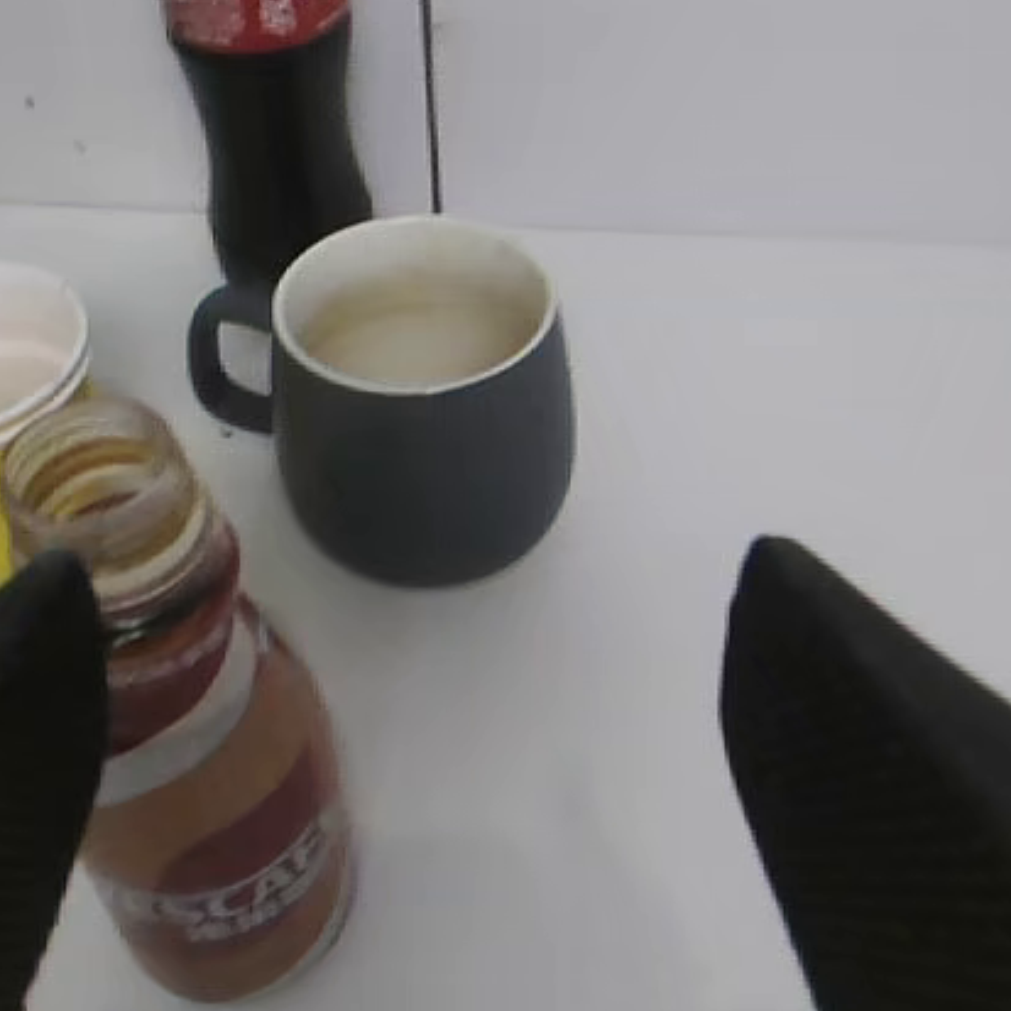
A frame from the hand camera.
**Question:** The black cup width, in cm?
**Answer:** about 8.8 cm

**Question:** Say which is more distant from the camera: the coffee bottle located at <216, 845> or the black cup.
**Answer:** the black cup

